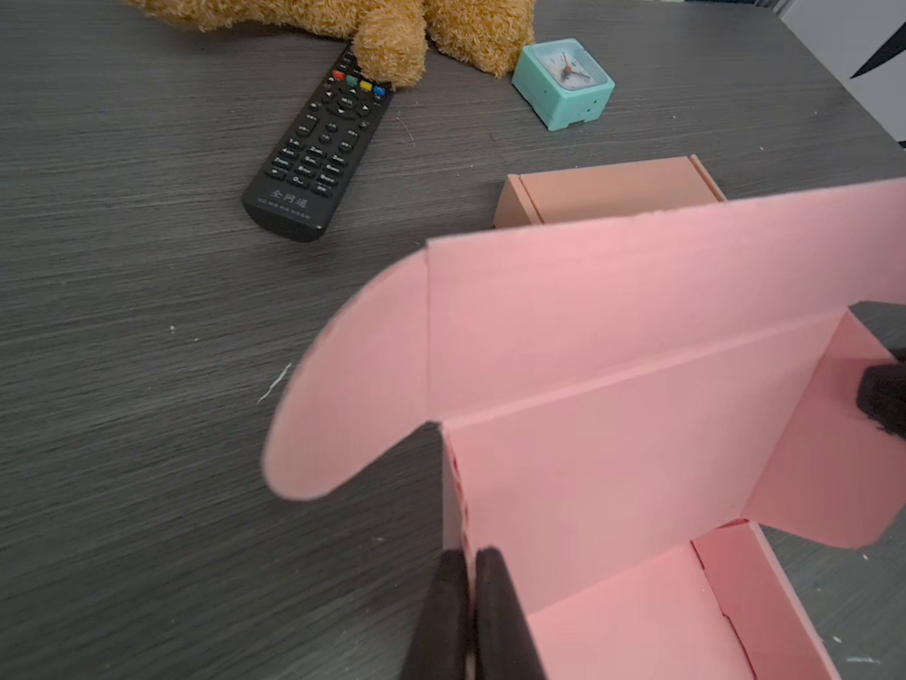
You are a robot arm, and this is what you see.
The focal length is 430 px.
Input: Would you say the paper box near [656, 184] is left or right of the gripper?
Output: right
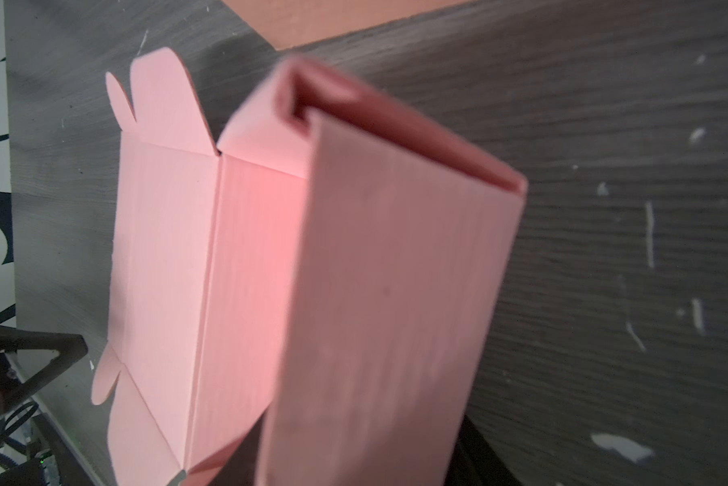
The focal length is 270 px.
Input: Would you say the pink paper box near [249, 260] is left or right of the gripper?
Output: left
